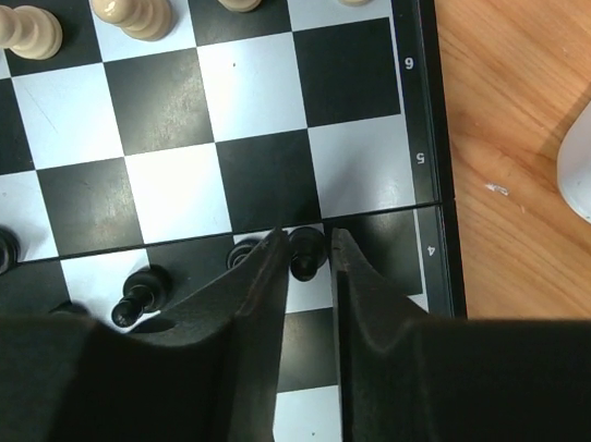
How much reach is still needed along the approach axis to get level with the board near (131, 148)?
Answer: 2.7cm
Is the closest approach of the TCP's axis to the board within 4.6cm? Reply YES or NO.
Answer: NO
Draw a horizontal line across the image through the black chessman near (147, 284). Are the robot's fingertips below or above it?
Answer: above
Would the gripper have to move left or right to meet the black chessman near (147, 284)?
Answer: left
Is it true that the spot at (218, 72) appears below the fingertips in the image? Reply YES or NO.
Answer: NO
